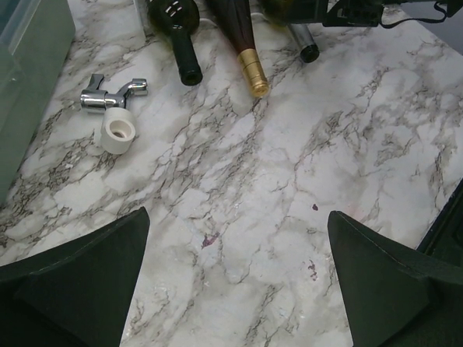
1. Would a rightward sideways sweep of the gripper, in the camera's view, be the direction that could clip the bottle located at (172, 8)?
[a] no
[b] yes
a
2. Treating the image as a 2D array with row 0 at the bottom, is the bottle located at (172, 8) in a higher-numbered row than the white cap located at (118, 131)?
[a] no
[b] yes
b
